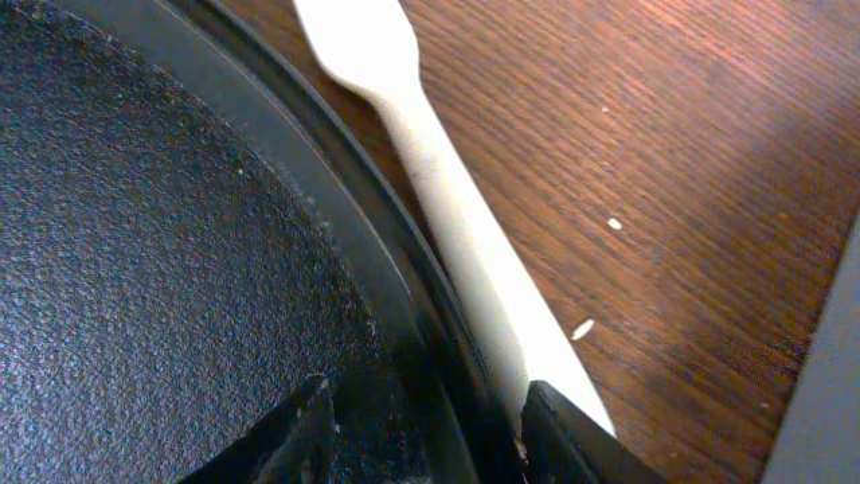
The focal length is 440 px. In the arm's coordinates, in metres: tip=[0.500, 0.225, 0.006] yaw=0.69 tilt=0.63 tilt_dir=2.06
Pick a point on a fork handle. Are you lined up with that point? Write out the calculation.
Fork handle: pixel (444, 175)
Going straight down, the gripper lands at: (425, 400)
Gap right in the picture: about 0.004 m
Gap up in the picture: about 0.052 m
Picture right, in the arm's axes = (cos(yaw), sin(yaw)) = (cos(0.69), sin(0.69)) = (0.771, 0.637)
Picture up, in the arm's axes = (-sin(yaw), cos(yaw)) = (-0.637, 0.771)
Move = gap right * picture right + gap up * picture up = 0.004 * (0.771, 0.637) + 0.052 * (-0.637, 0.771) = (-0.030, 0.043) m
Goal = tip + move = (0.500, 0.225) + (-0.030, 0.043) = (0.470, 0.268) m
Distance to move = sqrt((-0.030)^2 + 0.043^2) = 0.052 m
Lined up (within 0.02 m)? 0.052 >= 0.02, so no
